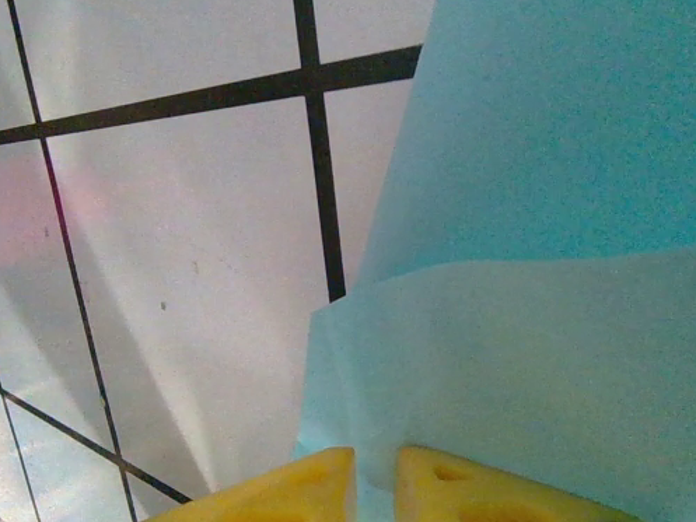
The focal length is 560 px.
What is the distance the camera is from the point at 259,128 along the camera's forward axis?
3.69 inches

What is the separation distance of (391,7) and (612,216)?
39 millimetres

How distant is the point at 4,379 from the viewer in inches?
8.98

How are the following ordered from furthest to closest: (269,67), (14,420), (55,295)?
(14,420), (55,295), (269,67)

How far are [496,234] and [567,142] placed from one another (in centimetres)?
1.4

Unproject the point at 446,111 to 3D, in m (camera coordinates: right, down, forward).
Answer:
(0.012, -0.019, 0.070)

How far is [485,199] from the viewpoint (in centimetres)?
6.9

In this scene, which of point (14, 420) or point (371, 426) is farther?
point (14, 420)

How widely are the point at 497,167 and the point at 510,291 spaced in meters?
0.016

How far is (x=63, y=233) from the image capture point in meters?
0.155

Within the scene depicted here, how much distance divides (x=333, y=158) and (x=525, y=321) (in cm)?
3.7

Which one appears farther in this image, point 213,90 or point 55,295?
point 55,295

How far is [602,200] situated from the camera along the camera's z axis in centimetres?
6.0

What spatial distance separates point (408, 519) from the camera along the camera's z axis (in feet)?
0.258

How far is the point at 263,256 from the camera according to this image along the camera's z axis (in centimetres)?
10.2

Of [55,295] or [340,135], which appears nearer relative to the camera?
[340,135]

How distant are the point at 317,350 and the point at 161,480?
0.288 ft

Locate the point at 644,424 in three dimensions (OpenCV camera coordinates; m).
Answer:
(0.035, 0.019, 0.064)

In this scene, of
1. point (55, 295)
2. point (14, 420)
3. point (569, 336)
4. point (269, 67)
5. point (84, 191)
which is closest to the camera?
point (569, 336)

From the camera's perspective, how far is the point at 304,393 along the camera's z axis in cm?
10.3

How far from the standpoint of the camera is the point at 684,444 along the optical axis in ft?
0.201

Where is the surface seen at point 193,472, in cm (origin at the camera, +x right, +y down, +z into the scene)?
(-3.9, 5.4, 14.2)
